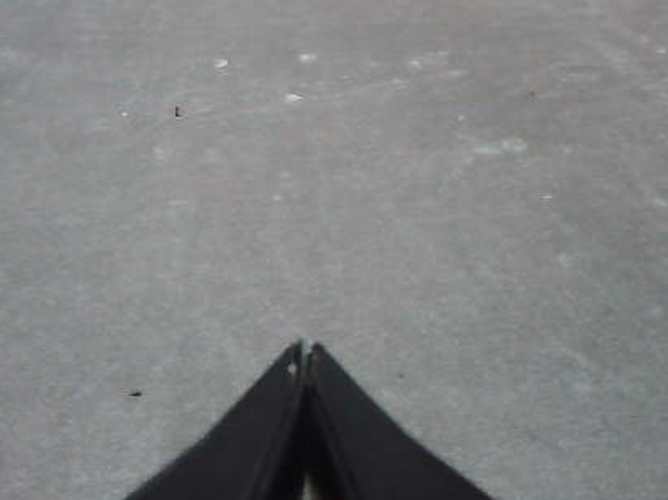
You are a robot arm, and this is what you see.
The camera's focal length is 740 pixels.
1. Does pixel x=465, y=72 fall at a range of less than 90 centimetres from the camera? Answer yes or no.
yes
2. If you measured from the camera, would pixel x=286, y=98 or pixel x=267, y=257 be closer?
pixel x=267, y=257
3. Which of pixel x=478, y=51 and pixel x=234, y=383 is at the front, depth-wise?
pixel x=234, y=383
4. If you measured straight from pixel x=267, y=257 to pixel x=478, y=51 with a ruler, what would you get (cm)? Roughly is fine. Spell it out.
twenty-nine centimetres
